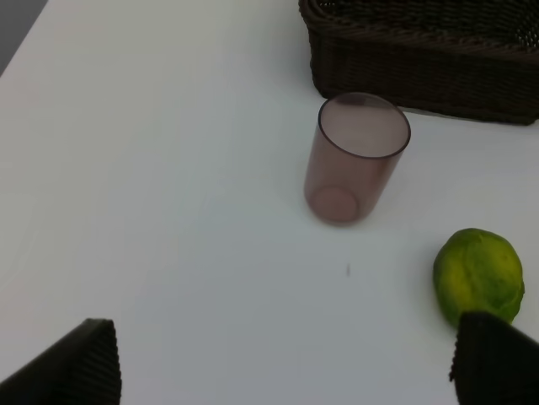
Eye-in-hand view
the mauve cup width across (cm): 6.2
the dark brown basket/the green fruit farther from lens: dark brown basket
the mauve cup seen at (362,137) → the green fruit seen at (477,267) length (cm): 13.0
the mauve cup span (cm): 10.6
